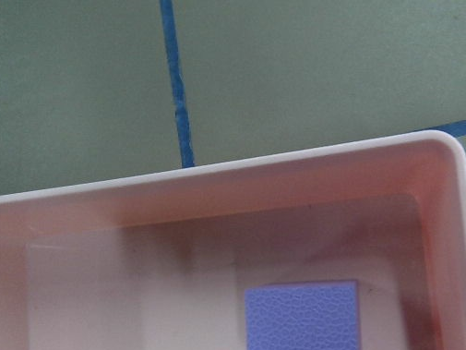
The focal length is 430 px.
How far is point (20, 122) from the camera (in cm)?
35.5
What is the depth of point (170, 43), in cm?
33.1
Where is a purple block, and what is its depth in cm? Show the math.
Position in the image: (302, 325)
Endpoints: (247, 345), (358, 342)
Size in pixels = √((358 - 247)² + (345 - 342)²) = 111 px
Physical size ≈ 6.0 cm
Depth = focal length · physical size / size in pixels = 430 · 6.0 / 111 = 23.2 cm
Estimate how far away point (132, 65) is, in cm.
33.7
